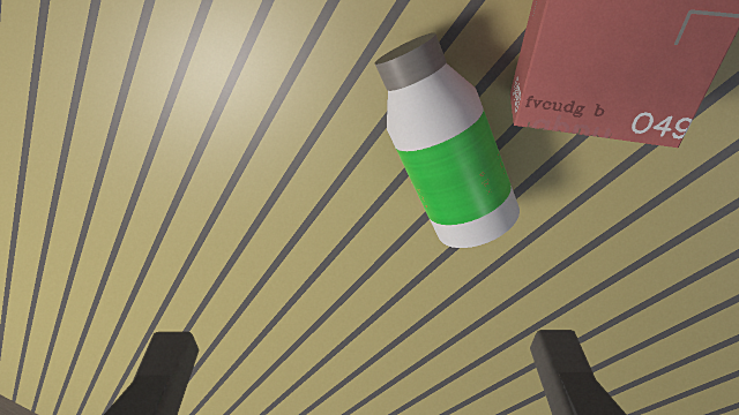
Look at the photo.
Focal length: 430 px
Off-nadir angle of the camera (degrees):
36°
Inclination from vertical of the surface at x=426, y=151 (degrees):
81°
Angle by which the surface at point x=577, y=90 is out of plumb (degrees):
90°
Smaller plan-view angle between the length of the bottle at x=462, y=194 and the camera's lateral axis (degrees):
64°
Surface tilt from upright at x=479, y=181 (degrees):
56°
